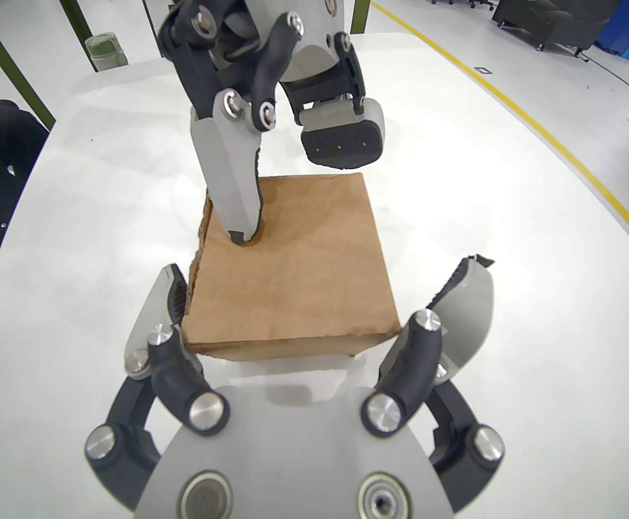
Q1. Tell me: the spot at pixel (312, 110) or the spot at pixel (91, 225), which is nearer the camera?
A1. spot at pixel (312, 110)

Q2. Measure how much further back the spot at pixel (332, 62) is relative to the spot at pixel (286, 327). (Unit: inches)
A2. 1.2

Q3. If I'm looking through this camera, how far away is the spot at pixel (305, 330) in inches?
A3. 3.2

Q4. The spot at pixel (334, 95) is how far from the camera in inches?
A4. 5.4

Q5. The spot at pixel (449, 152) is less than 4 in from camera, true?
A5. No.

